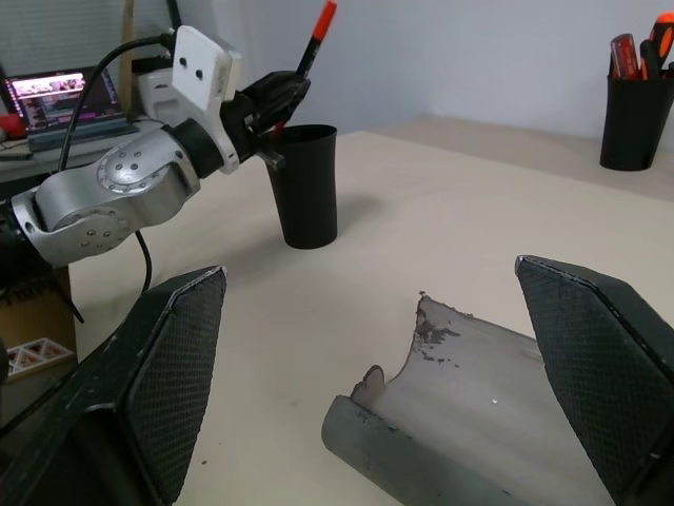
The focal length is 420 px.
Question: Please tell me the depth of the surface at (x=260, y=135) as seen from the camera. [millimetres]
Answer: 360mm

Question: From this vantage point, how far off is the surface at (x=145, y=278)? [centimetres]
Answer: 40.9cm

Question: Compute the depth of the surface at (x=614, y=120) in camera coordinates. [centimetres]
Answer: 54.0cm

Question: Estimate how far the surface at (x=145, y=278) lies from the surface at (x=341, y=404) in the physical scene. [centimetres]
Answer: 27.2cm

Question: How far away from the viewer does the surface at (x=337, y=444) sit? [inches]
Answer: 8.7in

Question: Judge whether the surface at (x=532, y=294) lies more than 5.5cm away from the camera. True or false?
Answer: True

